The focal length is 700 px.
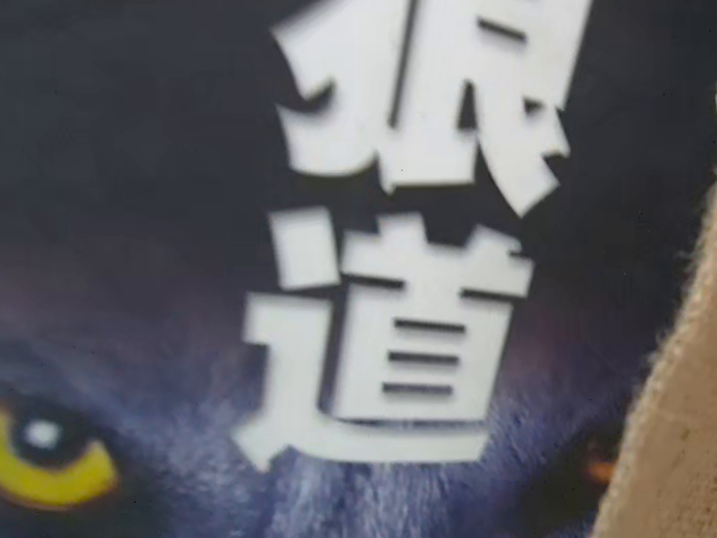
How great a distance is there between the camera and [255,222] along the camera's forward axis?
0.336 feet

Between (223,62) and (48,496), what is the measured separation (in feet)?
0.200

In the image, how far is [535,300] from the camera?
11.6cm

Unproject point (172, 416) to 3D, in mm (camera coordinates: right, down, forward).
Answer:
(-25, 21, 111)

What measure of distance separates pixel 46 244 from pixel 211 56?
0.031m

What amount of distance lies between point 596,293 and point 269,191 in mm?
57

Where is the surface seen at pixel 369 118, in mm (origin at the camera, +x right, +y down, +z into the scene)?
(3, -19, 100)

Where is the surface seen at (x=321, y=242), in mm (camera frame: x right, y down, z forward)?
(-4, -3, 105)

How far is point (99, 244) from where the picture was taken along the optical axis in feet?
0.336

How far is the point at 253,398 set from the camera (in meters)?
0.112

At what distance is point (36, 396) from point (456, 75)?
0.228 ft

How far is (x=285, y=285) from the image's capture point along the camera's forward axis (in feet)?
0.351

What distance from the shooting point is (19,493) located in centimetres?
11.0

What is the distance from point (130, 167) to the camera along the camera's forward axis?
100 millimetres

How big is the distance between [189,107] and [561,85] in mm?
50

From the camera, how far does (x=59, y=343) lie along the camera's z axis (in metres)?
0.107

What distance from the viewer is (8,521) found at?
4.34 inches

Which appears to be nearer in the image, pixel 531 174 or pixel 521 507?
pixel 531 174
